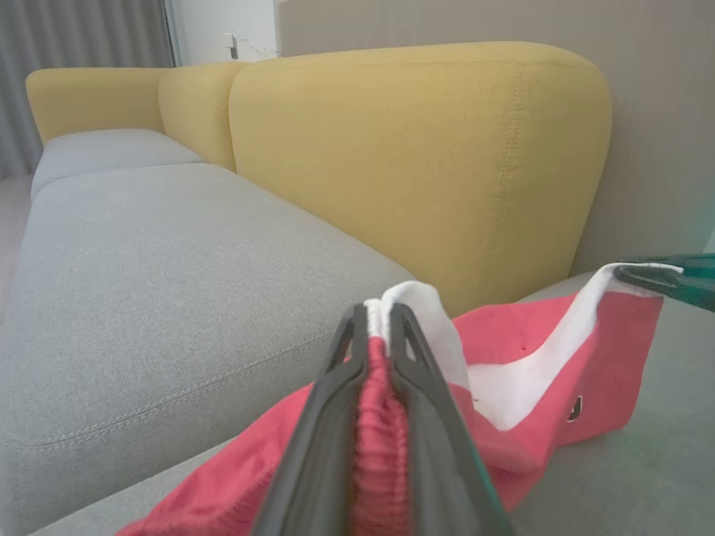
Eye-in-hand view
the seat at [146, 275] distance to camera ... 51 centimeters.
the surface at [419, 426] distance to camera ... 7 centimeters.
the surface at [605, 453] distance to camera ... 24 centimeters.
the surface at [640, 334] distance to camera ... 22 centimeters.
the surface at [243, 270] distance to camera ... 53 centimeters.
the surface at [610, 202] distance to camera ... 65 centimeters.
the surface at [168, 345] camera depth ... 40 centimeters.
